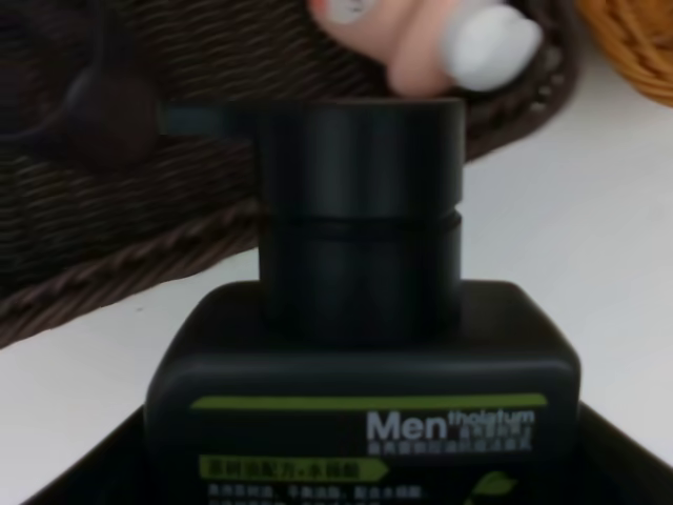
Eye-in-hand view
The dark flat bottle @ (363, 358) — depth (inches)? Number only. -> 3.7
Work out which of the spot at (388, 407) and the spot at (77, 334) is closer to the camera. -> spot at (388, 407)
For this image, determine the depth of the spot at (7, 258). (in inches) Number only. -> 12.1
